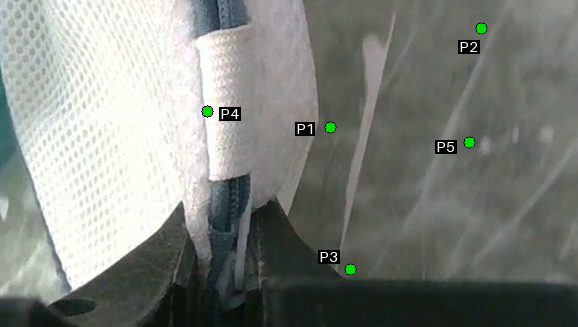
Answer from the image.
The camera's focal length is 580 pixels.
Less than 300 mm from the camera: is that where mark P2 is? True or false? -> true
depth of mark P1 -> 157 mm
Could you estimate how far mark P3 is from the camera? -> 157 mm
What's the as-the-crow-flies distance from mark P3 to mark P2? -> 70 mm
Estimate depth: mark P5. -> 135 mm
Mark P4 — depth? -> 108 mm
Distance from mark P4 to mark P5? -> 63 mm
